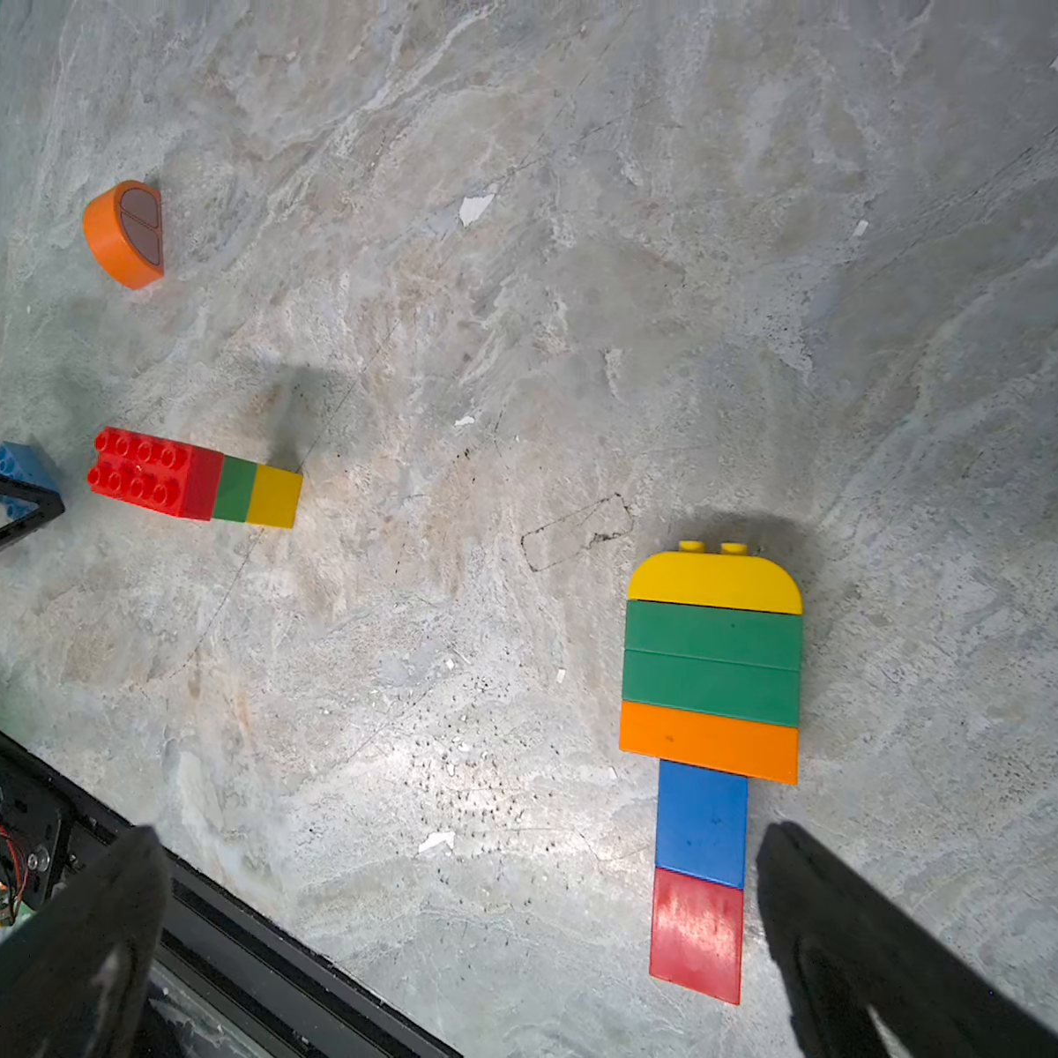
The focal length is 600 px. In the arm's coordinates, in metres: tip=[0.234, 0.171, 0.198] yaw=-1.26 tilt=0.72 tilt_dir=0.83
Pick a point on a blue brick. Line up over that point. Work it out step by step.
Blue brick: at (703, 799)
Spot straight below the gripper: (616, 714)
Error right in the picture ~ 0.032 m
Error up in the picture ~ -0.027 m
Picture right, in the arm's axes = (cos(yaw), sin(yaw)) = (cos(-1.26), sin(-1.26)) = (0.306, -0.952)
Picture up, in the arm's axes = (-sin(yaw), cos(yaw)) = (0.952, 0.306)
Move = error right * picture right + error up * picture up = 0.032 * (0.306, -0.952) + (-0.027) * (0.952, 0.306) = (-0.016, -0.039) m
Goal = tip + move = (0.234, 0.171) + (-0.016, -0.039) = (0.218, 0.132) m
Distance to move = sqrt((-0.016)**2 + (-0.039)**2) = 0.042 m
Already lined up (within 0.02 m)? 0.042 >= 0.02, so no
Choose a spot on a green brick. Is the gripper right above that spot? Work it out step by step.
Green brick: at (744, 692)
Spot straight below the gripper: (616, 714)
Error right in the picture ~ 0.049 m
Error up in the picture ~ 0.011 m
Picture right, in the arm's axes = (cos(yaw), sin(yaw)) = (cos(-1.26), sin(-1.26)) = (0.306, -0.952)
Picture up, in the arm's axes = (-sin(yaw), cos(yaw)) = (0.952, 0.306)
Move = error right * picture right + error up * picture up = 0.049 * (0.306, -0.952) + 0.011 * (0.952, 0.306) = (0.025, -0.043) m
Goal = tip + move = (0.234, 0.171) + (0.025, -0.043) = (0.259, 0.128) m
Distance to move = sqrt(0.025**2 + (-0.043)**2) = 0.050 m
Lined up (within 0.02 m)? 0.050 >= 0.02, so no
